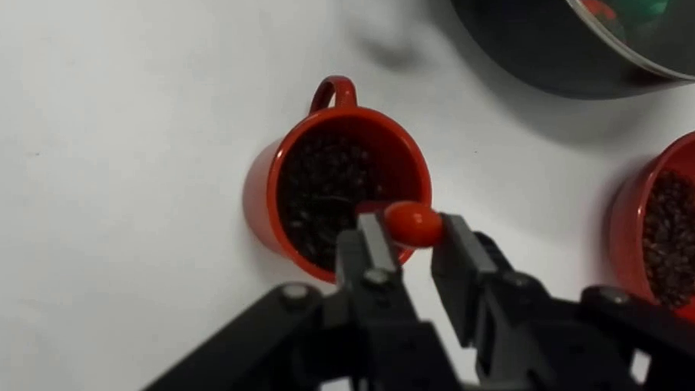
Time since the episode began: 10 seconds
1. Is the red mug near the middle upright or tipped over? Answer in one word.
Upright
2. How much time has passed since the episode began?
10 seconds
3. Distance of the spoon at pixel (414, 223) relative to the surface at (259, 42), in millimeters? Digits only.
232
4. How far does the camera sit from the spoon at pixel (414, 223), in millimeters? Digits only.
165
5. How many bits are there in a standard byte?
Eight bits
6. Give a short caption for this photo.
Robot gripper over a cup of dark beans
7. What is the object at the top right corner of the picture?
It is a dark pot or bowl with a shiny rim, partly out of view.
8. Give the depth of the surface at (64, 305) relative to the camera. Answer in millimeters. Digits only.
310
